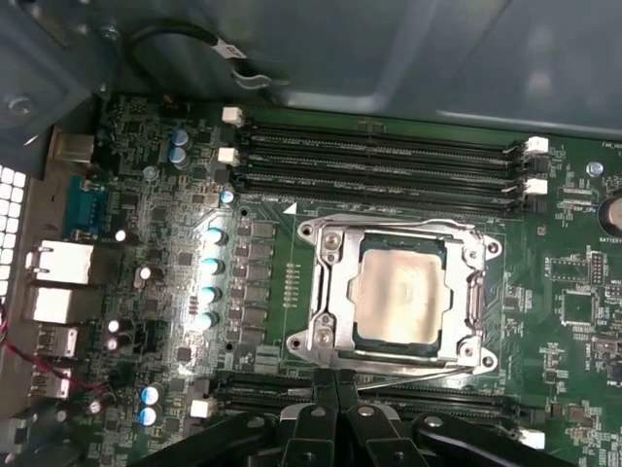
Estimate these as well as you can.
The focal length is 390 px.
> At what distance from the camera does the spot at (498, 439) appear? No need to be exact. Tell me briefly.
It's 10 centimetres away.
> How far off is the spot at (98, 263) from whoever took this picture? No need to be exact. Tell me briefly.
The spot at (98, 263) sits about 17 centimetres away.
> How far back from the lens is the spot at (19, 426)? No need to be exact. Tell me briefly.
About 16 centimetres.
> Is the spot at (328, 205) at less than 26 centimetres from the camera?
yes
